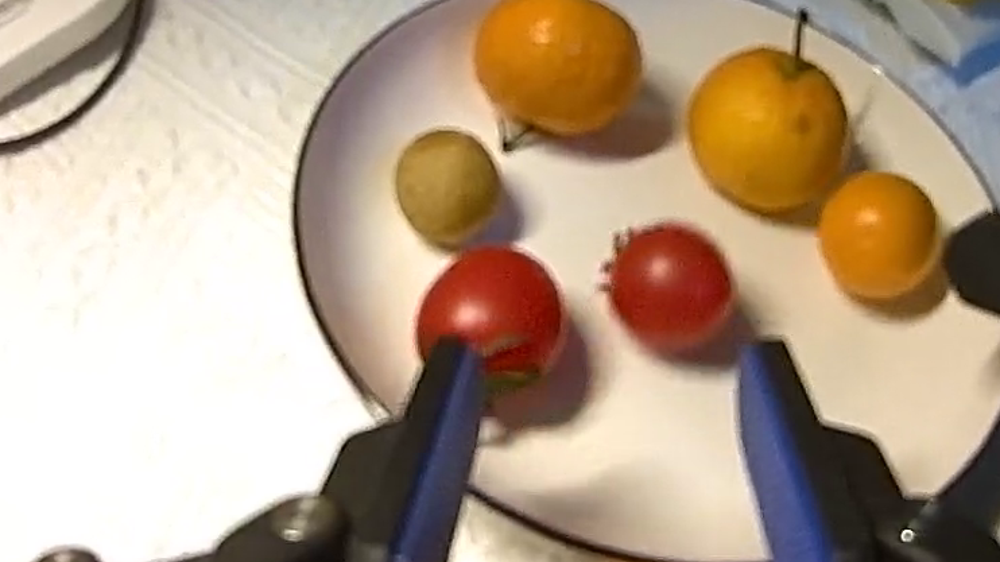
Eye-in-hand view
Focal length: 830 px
Operator: which way must the red tomato @ 673,289 travel sideways to end up centred in the photo?
Robot: left
Operator: In the image, to move the white plate @ 620,458 to the red tomato @ 673,289, is the direction down or up?
Robot: up
Operator: Is a finger opening of 10 millimetres wide enough for the red tomato @ 673,289? Reply YES or NO.
Robot: NO
